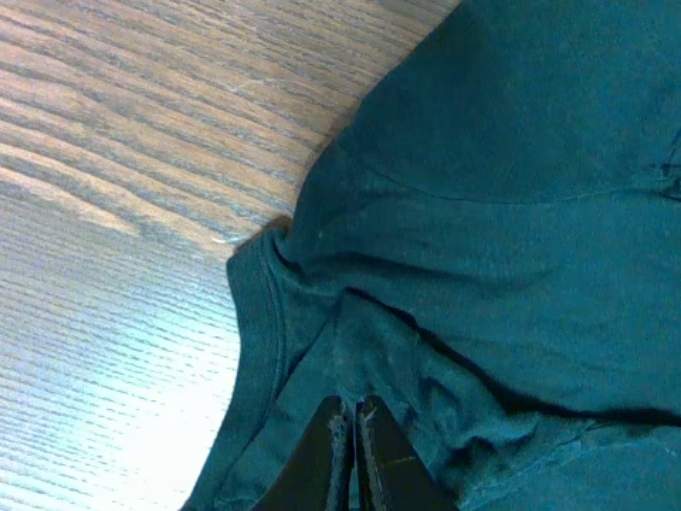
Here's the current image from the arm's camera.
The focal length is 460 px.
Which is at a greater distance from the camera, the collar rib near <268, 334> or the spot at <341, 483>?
the collar rib near <268, 334>
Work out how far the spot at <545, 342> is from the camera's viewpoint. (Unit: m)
about 0.237 m
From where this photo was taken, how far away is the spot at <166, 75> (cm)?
about 21.4 cm
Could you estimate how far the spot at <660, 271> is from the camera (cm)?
about 24.0 cm
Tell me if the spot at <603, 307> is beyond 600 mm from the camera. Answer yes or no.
no
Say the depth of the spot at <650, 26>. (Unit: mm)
about 233 mm
